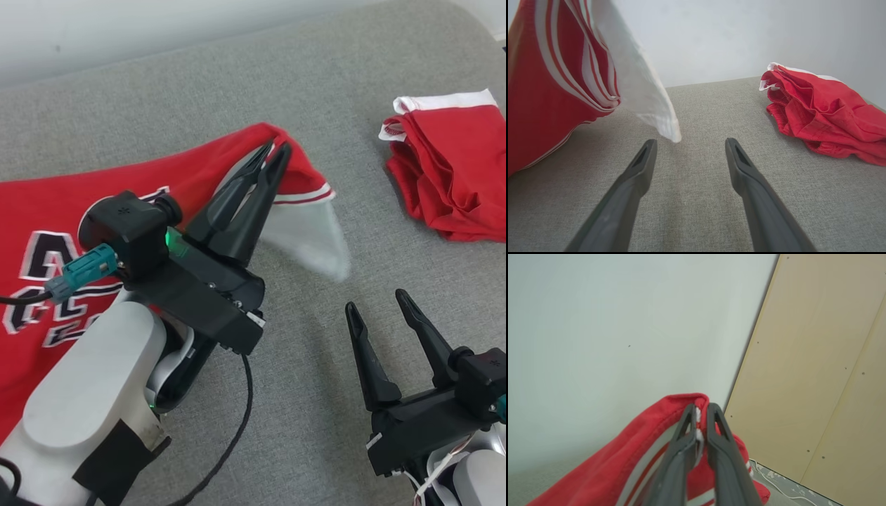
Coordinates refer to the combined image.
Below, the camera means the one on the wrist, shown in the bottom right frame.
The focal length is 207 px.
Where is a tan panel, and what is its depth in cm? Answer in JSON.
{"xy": [849, 349], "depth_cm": 76.3}
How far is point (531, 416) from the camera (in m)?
0.422
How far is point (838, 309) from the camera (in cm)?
77.4
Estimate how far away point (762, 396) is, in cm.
91.7
